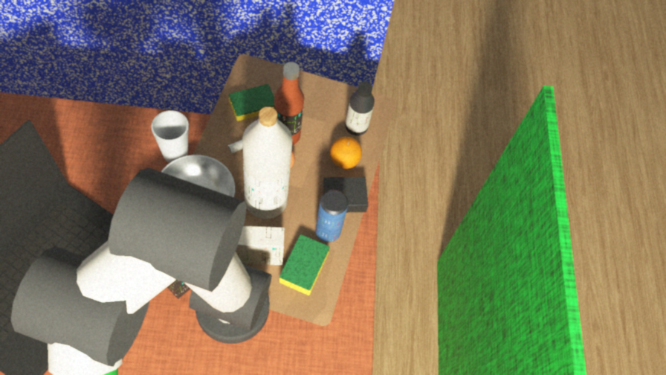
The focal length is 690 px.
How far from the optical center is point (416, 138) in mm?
2395

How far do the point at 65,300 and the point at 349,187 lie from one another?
757mm

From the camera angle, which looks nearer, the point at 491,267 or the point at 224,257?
the point at 224,257

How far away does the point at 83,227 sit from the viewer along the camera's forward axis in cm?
134.0

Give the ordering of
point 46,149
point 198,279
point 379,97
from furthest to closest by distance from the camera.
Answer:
point 379,97, point 46,149, point 198,279

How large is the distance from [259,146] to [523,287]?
23.66 inches

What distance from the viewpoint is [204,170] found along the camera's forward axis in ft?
4.66

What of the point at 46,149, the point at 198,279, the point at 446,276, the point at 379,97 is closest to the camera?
the point at 198,279

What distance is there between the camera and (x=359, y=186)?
1.42 metres

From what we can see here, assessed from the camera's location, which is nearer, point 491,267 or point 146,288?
point 146,288

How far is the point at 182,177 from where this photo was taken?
4.642 feet

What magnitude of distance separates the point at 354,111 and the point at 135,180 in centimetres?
77.7

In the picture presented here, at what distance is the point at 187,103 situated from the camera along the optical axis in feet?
6.68

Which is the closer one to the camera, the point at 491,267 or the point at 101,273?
the point at 101,273

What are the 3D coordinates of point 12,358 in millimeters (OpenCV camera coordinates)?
(-566, 301, 1212)

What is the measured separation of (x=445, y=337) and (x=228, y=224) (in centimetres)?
137.8

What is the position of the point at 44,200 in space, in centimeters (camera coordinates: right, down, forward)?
(-56.4, 2.5, 134.2)

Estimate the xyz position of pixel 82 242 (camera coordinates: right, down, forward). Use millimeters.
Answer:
(-483, 107, 1326)

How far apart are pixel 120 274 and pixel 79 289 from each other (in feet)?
0.17

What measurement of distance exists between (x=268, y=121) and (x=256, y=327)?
0.39 metres

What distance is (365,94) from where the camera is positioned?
140.3cm

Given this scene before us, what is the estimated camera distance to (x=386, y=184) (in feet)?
7.54

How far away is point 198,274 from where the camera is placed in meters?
0.71
